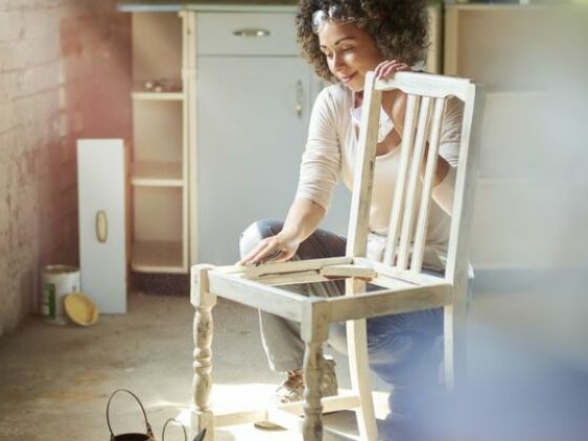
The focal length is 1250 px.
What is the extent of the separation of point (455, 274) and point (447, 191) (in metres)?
0.22

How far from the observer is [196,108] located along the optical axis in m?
4.23

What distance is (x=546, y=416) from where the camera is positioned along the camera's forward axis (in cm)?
303

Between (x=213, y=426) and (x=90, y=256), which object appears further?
(x=90, y=256)

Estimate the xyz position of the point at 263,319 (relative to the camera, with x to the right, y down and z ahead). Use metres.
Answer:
(-0.07, 0.23, 2.90)

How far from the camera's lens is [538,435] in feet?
9.49

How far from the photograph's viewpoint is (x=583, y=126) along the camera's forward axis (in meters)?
4.56

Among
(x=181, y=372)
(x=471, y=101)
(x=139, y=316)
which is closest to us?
(x=471, y=101)

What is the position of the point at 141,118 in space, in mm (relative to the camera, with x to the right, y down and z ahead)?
(-585, -390, 4800)

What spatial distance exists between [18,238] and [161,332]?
55cm

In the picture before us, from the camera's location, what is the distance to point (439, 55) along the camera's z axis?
425 centimetres

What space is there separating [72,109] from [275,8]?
3.00 feet

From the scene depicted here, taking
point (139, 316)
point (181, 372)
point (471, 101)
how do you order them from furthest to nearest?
point (139, 316) → point (181, 372) → point (471, 101)

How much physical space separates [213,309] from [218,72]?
0.80m

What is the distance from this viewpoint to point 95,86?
4860 millimetres

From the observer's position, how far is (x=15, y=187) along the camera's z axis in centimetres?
393

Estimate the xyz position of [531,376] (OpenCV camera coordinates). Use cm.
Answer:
(64, 42, 338)

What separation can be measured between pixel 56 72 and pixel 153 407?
1627 mm

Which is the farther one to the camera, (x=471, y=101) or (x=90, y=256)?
(x=90, y=256)

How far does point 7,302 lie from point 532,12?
217cm

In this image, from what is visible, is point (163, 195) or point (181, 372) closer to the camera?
point (181, 372)

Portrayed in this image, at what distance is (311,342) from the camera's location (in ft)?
7.30

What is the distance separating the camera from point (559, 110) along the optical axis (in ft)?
14.7
